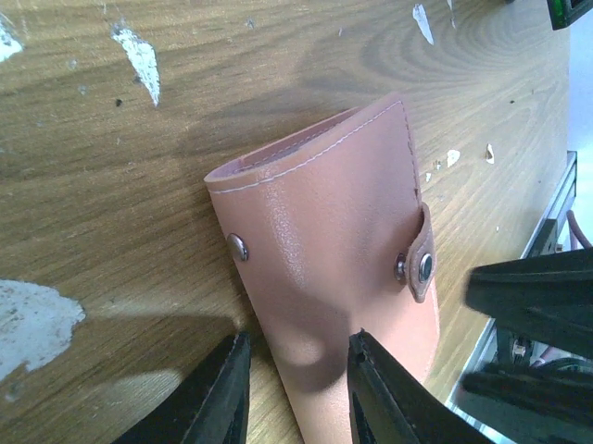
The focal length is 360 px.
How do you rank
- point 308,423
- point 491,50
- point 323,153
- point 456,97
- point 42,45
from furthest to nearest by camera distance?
point 491,50, point 456,97, point 308,423, point 323,153, point 42,45

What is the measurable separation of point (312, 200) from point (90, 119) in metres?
0.047

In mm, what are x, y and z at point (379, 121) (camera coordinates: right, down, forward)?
(24, -29, 102)

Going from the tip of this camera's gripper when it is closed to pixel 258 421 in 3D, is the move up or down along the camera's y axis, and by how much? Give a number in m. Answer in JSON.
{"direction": "down", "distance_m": 0.023}

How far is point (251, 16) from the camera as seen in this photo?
0.305ft

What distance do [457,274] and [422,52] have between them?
0.127 m

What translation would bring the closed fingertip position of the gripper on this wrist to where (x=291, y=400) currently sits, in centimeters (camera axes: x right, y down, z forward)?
(-0.2, 1.7, 1.0)

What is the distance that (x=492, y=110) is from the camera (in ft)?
0.794

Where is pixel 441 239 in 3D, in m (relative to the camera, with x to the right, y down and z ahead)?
(0.078, 0.007, 0.194)

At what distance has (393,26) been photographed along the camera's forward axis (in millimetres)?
143

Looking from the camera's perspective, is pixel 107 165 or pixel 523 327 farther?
pixel 523 327

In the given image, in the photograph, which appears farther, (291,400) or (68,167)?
(291,400)

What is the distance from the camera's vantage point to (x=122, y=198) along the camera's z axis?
0.240ft

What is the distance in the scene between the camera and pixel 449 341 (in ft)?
0.708

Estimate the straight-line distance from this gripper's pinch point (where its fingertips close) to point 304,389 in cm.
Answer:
1.0

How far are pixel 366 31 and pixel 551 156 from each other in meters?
0.389

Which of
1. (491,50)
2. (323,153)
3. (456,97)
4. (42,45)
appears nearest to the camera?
(42,45)

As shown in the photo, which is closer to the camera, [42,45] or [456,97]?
[42,45]

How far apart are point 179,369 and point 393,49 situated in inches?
5.41

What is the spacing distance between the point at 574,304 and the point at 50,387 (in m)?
0.111

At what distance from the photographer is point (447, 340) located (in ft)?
0.703

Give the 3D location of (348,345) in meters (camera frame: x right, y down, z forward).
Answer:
(0.014, 0.032, 0.098)

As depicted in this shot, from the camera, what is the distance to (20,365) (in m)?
0.063

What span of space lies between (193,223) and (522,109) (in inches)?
12.44

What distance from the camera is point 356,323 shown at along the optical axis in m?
0.100

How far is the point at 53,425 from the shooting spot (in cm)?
6.7

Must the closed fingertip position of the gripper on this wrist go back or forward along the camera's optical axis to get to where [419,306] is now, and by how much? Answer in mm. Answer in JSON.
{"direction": "forward", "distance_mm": 37}
